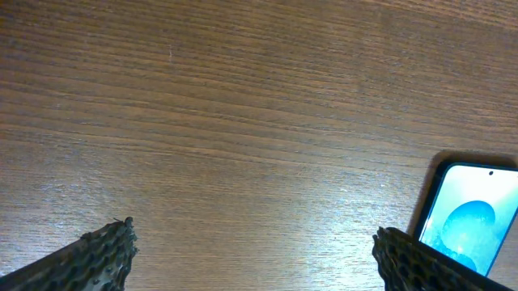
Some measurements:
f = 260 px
the phone separation from fingertips = 20 cm
